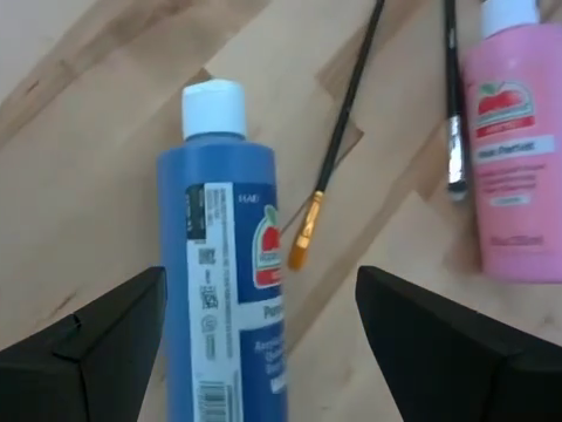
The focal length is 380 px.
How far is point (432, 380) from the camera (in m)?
0.074
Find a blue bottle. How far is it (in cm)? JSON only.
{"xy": [217, 171], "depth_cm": 13.6}
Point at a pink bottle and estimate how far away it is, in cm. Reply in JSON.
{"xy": [526, 152], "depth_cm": 19.6}
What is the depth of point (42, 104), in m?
0.163
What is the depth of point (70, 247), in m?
0.163
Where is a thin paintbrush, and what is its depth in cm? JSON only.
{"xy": [297, 257], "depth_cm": 19.4}
